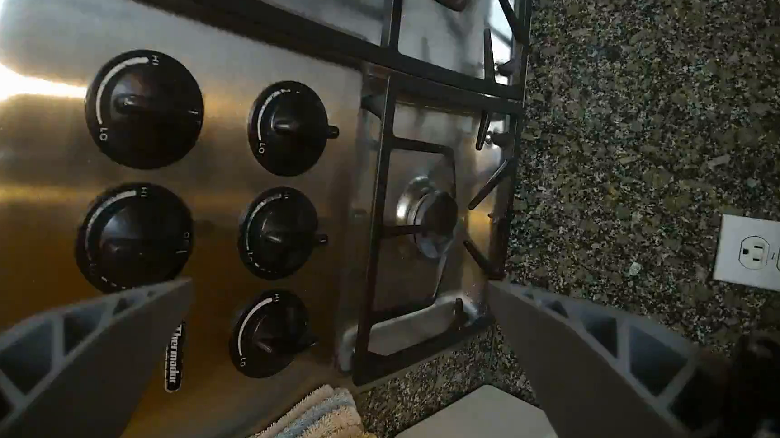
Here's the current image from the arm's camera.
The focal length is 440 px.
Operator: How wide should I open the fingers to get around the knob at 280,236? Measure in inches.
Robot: 2.6 in
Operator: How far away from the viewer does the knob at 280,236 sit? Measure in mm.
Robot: 308 mm
